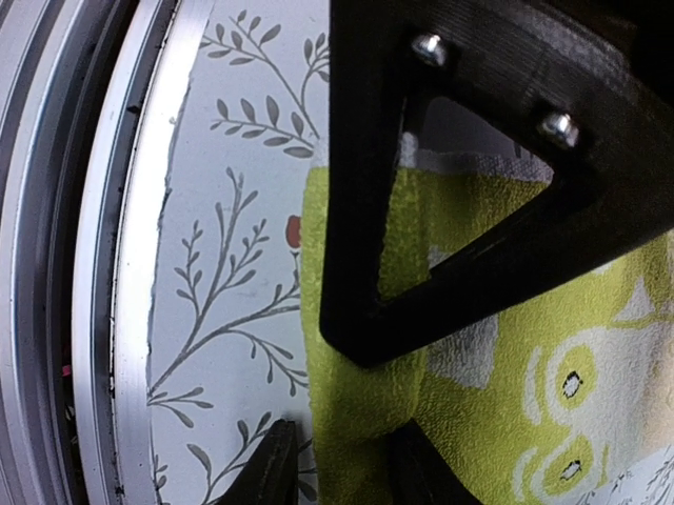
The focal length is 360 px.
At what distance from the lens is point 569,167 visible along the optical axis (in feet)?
0.14

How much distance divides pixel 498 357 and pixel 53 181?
15.3 cm

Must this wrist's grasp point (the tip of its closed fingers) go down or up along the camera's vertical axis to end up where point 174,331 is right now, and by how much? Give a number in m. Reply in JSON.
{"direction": "up", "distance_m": 0.030}

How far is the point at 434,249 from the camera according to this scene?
9.5 centimetres

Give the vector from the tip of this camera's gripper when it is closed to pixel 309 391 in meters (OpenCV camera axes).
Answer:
(-0.010, -0.012, 0.002)

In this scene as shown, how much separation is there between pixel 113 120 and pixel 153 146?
0.02 metres

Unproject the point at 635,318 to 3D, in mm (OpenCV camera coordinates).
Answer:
(114, 26, 104)

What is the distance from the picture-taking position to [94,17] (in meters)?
0.09

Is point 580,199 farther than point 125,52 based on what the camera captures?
No

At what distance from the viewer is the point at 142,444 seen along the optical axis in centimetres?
9.6

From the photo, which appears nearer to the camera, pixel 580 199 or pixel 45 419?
pixel 580 199

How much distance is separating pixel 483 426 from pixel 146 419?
0.335 feet

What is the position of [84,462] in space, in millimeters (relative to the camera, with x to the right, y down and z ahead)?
(-99, 83, 99)

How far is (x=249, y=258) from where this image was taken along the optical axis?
9.2 cm

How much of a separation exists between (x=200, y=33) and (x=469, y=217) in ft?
0.32

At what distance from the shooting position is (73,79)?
0.09 metres

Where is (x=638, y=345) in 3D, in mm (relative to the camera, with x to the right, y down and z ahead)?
(119, 38, 104)

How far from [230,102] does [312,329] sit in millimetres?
65

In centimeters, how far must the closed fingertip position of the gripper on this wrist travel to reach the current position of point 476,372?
4.2

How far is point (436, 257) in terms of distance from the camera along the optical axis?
0.10m

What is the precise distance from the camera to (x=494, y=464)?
0.314 feet

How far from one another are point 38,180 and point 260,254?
0.256 ft

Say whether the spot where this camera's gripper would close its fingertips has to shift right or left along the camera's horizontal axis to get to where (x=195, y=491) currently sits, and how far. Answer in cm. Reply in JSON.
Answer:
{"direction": "left", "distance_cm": 4.7}

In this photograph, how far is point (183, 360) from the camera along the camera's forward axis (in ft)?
0.29
